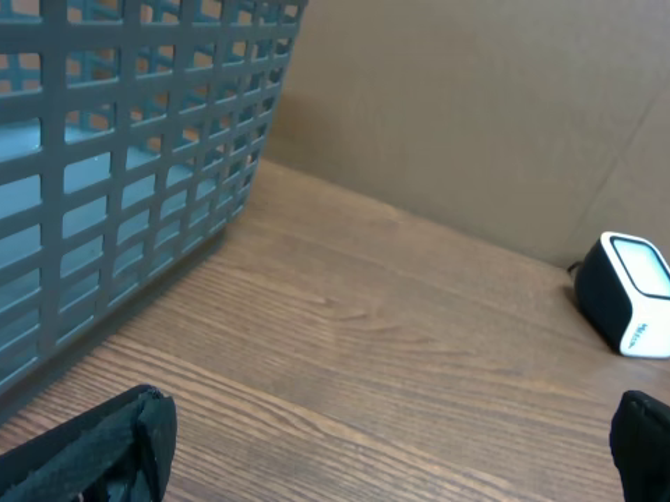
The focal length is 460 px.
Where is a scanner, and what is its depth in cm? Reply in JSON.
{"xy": [635, 294], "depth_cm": 45.7}
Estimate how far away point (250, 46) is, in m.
0.288
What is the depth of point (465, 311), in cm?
45.8
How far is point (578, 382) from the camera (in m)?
0.414
